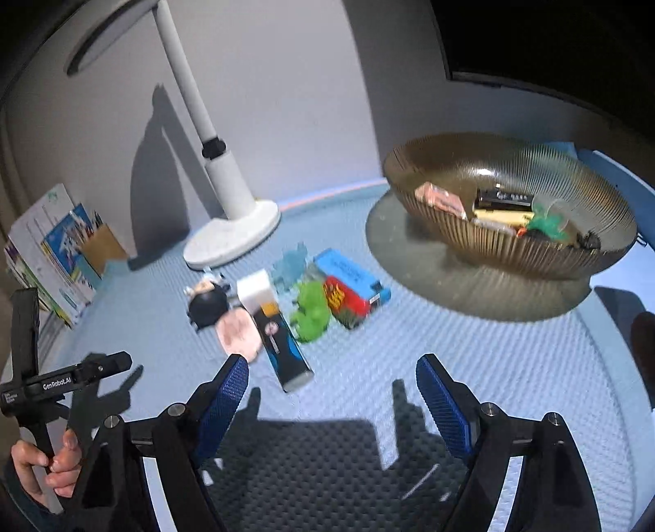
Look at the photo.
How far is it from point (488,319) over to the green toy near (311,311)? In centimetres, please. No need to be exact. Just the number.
13
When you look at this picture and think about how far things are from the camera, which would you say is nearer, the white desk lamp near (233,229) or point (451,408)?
point (451,408)
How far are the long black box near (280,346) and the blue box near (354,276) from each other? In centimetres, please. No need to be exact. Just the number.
8
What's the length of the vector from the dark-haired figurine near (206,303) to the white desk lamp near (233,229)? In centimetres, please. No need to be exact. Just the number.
16
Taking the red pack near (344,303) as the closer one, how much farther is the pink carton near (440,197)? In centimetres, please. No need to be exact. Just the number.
4
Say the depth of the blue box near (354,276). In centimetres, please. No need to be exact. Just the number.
20
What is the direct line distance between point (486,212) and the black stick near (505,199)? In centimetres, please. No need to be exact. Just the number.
3
